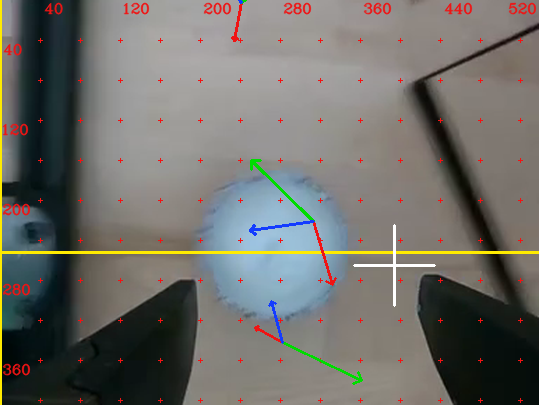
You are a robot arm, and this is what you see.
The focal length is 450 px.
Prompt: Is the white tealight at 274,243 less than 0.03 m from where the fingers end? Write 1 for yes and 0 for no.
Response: 0

